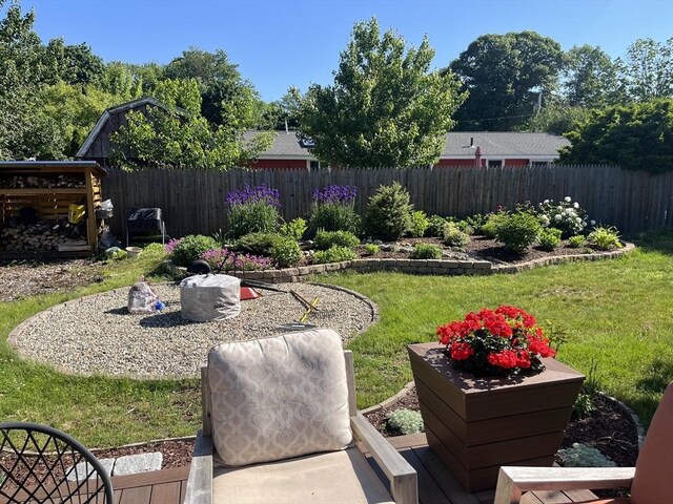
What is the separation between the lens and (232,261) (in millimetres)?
7418

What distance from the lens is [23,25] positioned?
12.6m

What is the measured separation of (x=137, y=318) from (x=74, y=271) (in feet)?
11.5

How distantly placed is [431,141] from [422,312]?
12.1m

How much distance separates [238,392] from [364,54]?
16.0 metres

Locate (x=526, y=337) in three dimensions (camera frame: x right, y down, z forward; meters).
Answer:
(0.98, 0.44, 2.50)

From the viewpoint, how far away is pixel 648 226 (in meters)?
12.2

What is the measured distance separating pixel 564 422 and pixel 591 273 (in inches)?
229

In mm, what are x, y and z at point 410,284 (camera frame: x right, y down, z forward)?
(1065, 461, 6980)

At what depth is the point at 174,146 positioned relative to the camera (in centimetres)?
1288

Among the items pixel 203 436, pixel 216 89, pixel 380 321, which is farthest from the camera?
pixel 216 89

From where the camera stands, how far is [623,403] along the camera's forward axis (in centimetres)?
335

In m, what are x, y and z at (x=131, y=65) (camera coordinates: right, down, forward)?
(-20.14, -18.38, 47.88)

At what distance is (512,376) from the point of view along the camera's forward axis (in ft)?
7.80

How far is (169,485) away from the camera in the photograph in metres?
2.47

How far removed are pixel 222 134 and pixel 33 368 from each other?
1085 cm

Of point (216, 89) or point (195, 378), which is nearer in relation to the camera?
point (195, 378)

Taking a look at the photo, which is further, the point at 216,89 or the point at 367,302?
the point at 216,89

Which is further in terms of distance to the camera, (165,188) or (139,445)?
(165,188)

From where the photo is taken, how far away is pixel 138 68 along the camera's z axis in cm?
4638

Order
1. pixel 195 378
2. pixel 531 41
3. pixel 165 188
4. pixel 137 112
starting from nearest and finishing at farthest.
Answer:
pixel 195 378, pixel 165 188, pixel 137 112, pixel 531 41

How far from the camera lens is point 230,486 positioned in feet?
6.59

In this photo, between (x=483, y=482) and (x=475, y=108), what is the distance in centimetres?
4656
